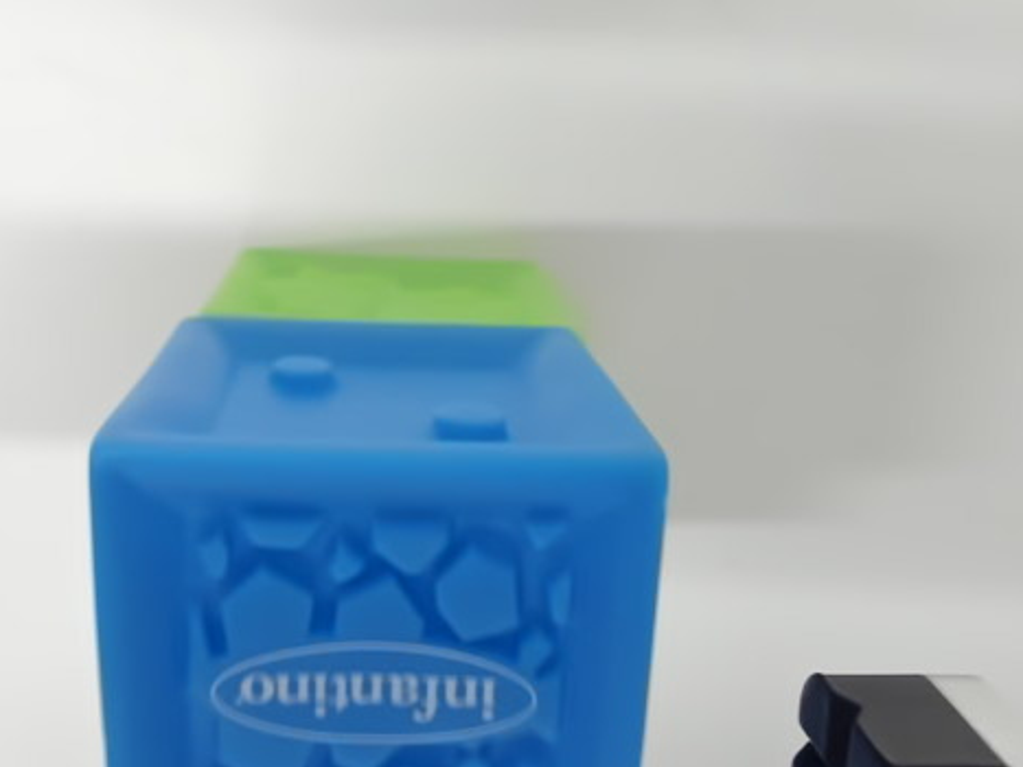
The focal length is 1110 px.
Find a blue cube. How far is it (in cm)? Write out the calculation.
Position in the image: (380, 533)
Endpoints: (99, 613), (651, 629)
Apparent size = √((651 - 99)² + (629 - 613)²) = 552 px
True size ≈ 5.3 cm
Depth = focal length · true size / apparent size = 1110 · 5.3 / 552 = 10.7 cm
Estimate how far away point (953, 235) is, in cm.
19.8
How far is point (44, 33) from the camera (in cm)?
19.1
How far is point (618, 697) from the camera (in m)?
0.110
